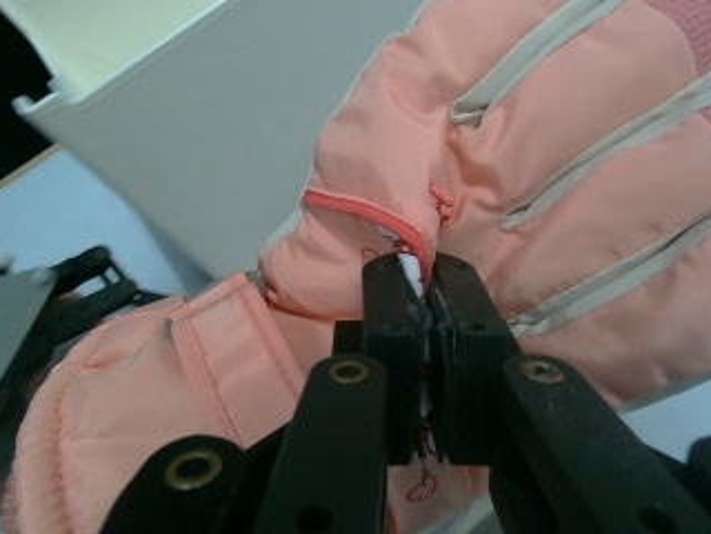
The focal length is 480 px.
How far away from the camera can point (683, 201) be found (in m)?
0.09

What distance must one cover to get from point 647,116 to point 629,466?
77 millimetres

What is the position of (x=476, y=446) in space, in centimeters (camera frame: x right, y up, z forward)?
(2.0, -2.9, 7.8)

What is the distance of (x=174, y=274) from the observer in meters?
0.32

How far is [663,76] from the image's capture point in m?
0.10

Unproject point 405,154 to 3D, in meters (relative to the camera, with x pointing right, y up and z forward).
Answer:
(0.011, 0.025, 0.107)

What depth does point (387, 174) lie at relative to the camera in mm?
105

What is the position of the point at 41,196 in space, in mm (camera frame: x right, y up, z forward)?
(-251, 56, 392)

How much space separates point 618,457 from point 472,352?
0.03m

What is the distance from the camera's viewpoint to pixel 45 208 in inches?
15.15

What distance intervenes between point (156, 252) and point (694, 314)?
1.046ft

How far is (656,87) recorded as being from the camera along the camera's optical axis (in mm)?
96

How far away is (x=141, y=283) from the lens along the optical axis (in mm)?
328

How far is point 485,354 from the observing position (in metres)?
0.07

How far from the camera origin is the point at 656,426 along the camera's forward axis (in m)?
0.21
